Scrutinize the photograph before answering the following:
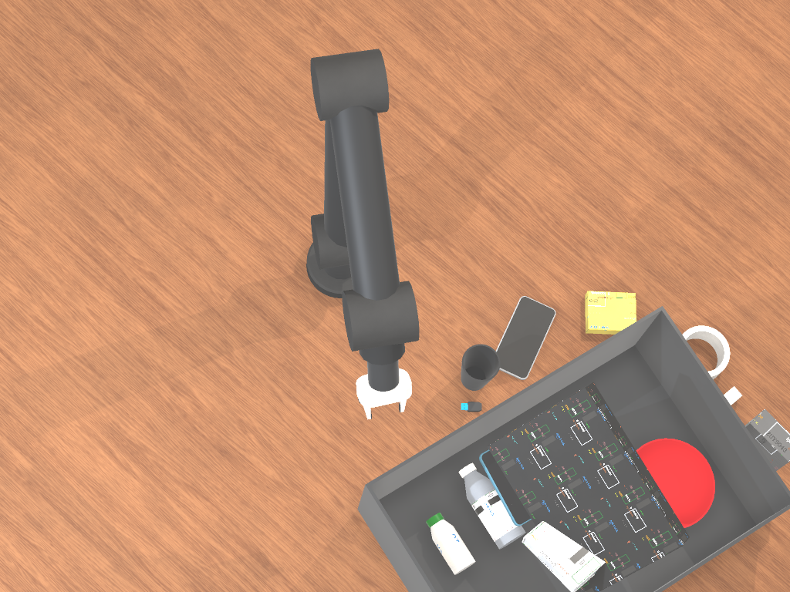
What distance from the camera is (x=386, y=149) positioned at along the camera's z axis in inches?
125.70

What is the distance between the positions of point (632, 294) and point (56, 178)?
3.541 ft

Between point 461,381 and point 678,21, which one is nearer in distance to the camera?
point 461,381

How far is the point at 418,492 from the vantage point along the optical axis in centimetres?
299.6

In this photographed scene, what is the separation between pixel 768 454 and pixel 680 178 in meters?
0.58

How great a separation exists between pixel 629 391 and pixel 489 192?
1.492ft

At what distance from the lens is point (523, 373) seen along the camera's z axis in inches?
120.95

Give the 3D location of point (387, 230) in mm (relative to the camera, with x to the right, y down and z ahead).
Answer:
(-11, -100, 2582)

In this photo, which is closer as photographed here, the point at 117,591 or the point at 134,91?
the point at 117,591

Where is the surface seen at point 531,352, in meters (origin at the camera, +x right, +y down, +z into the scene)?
(0.249, 0.103, 3.085)

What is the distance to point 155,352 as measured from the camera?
9.968 feet

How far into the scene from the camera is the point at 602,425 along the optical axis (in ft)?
9.17

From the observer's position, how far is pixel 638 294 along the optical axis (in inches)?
123.79

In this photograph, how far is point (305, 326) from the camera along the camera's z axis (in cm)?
307.5

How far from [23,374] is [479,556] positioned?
867 millimetres

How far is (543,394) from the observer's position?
9.819 ft

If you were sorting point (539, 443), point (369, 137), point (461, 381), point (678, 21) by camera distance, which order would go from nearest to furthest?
point (369, 137), point (539, 443), point (461, 381), point (678, 21)
